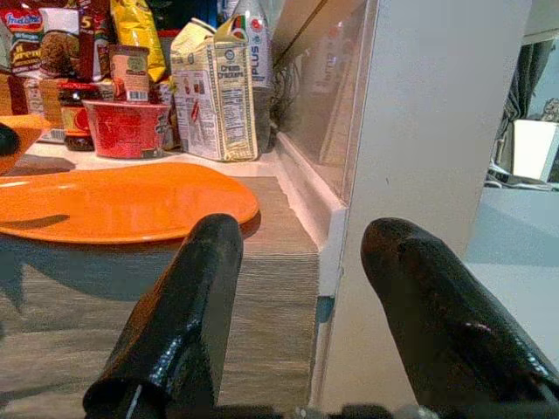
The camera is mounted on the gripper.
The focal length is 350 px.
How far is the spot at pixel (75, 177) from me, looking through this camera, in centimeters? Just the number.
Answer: 35.4
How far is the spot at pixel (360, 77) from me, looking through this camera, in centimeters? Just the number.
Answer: 22.9
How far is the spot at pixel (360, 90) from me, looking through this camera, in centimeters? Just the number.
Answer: 22.9
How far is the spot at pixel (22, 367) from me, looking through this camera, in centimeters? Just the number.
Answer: 26.5
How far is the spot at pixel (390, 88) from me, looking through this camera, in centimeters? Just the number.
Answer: 22.2
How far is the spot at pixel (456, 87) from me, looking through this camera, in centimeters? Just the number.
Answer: 22.5
